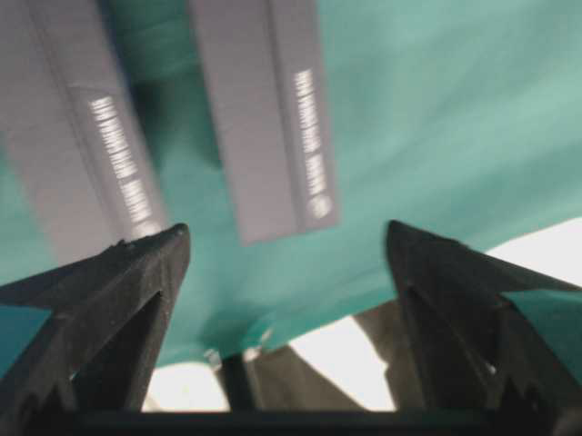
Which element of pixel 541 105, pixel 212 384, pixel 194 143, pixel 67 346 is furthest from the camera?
pixel 212 384

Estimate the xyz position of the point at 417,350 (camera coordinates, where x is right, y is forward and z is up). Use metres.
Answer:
(0.032, 0.136, -0.032)

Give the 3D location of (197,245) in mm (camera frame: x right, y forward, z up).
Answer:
(-56, 386, -22)

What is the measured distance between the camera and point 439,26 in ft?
1.16

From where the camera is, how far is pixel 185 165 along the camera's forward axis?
35.8 cm

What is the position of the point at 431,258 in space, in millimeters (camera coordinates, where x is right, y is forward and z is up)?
(32, 125, -10)

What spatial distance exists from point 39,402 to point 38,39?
0.577ft

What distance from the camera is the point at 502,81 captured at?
383 mm

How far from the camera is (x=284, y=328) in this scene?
1.401 ft

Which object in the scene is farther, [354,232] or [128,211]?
[354,232]

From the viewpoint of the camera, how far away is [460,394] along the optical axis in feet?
0.40

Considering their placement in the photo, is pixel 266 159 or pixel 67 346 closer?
pixel 67 346

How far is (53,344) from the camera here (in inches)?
3.54

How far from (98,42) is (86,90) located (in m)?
0.02

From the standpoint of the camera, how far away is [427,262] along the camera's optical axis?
4.95 inches

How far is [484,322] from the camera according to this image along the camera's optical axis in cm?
9.8

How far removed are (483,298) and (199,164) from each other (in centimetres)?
27.7

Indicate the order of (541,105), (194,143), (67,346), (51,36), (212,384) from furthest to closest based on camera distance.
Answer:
1. (212,384)
2. (541,105)
3. (194,143)
4. (51,36)
5. (67,346)

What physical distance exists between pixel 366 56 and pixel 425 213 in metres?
0.13

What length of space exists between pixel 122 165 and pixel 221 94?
0.05 metres

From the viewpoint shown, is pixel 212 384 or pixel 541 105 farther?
pixel 212 384

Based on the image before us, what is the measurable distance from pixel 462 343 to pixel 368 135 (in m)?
0.26

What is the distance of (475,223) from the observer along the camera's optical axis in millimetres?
435
